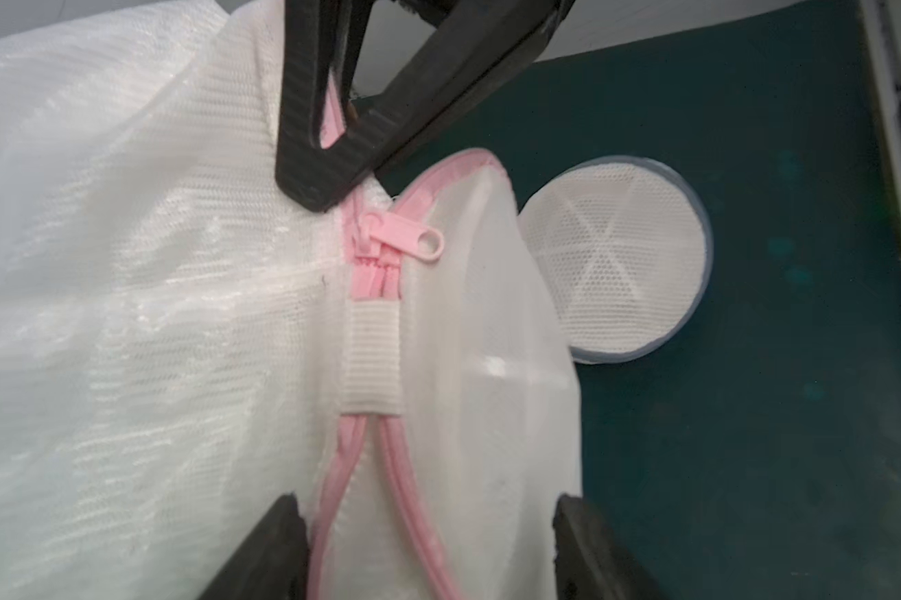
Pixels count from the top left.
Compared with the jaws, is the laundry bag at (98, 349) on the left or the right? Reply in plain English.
Left, judging by the image.
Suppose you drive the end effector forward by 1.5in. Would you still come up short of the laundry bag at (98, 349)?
Nope
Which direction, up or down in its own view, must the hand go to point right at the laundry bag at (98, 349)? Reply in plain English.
Up from the camera's view.
